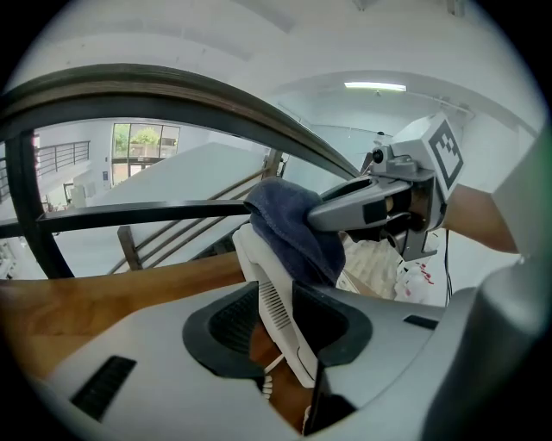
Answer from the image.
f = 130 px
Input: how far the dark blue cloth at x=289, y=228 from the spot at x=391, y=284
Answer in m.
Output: around 2.57 m
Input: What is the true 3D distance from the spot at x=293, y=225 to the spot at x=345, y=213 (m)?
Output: around 0.05 m
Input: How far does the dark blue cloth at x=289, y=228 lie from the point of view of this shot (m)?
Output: around 0.13 m
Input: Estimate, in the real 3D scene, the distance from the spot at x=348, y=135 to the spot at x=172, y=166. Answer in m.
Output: around 4.24 m
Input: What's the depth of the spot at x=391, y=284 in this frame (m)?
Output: around 1.59 m
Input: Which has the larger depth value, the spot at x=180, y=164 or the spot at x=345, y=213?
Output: the spot at x=180, y=164
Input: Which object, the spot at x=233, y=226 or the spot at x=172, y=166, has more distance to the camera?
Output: the spot at x=233, y=226
